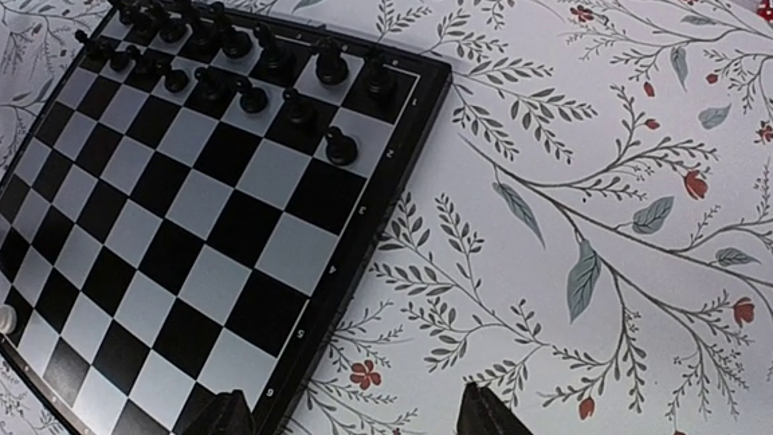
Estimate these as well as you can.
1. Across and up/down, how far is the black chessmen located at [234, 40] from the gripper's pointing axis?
left by 0.067 m / up by 0.051 m
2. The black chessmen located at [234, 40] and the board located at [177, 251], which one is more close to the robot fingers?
the board
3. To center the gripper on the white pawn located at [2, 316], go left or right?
left
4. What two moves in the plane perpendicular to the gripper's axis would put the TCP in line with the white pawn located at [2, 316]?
left by 0.221 m / down by 0.089 m
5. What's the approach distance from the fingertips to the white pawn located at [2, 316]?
roughly 0.107 m
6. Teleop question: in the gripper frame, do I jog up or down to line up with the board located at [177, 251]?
down
